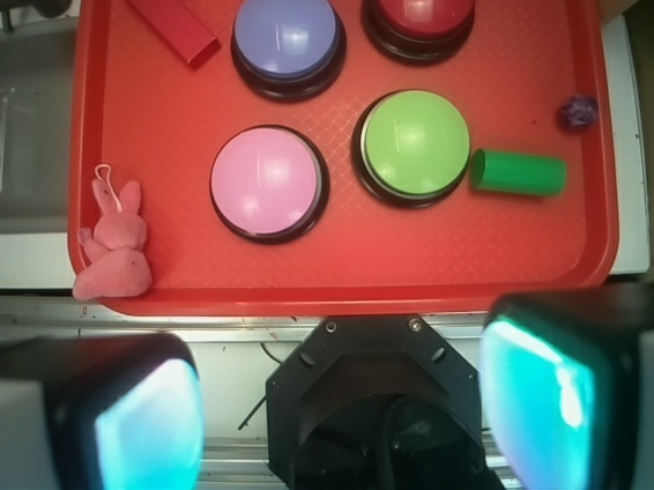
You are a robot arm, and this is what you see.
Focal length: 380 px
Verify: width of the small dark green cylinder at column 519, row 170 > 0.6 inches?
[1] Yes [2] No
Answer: 1
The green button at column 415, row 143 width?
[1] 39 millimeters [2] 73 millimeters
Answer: 2
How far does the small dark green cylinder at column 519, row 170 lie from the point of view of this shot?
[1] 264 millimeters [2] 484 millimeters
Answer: 1
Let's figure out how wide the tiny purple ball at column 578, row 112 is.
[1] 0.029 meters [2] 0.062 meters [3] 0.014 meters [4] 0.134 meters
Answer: 1
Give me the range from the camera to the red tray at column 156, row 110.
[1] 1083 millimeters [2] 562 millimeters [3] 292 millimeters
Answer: 3
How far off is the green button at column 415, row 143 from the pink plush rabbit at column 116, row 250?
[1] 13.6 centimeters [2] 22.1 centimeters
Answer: 2
